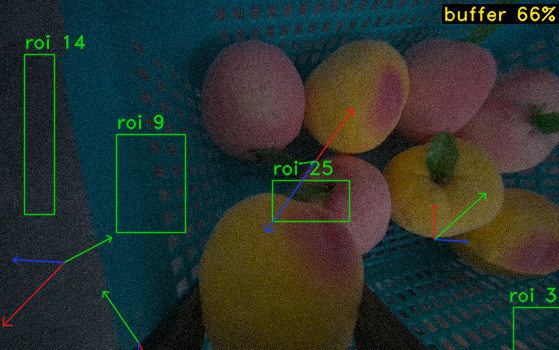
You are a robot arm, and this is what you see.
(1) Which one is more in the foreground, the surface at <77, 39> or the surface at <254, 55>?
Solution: the surface at <77, 39>
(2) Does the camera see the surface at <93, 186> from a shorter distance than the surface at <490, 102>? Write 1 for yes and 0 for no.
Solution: 1
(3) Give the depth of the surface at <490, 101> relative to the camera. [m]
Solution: about 0.155 m
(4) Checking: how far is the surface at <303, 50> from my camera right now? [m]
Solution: about 0.160 m
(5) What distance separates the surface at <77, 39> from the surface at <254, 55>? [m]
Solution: about 0.073 m
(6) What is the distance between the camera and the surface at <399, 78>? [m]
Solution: about 0.124 m
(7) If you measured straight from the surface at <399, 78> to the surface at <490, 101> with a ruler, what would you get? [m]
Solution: about 0.096 m
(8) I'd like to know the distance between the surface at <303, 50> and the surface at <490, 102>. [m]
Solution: about 0.153 m
